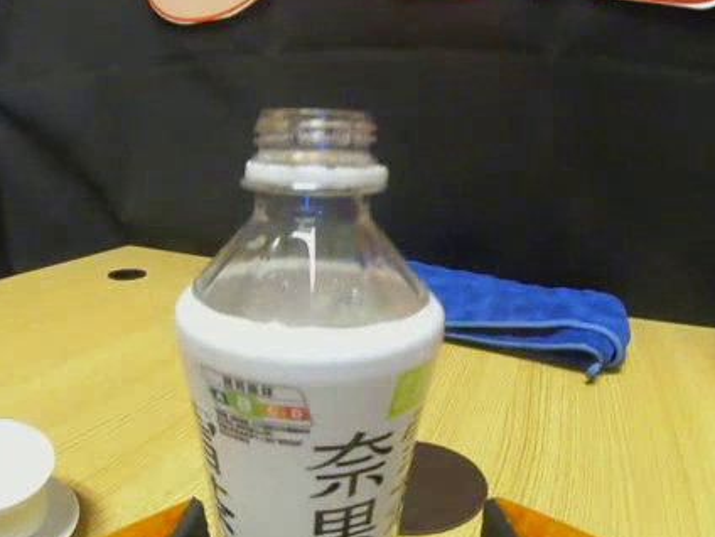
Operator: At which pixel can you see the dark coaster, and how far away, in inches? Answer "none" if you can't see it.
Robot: (444, 488), 12 in
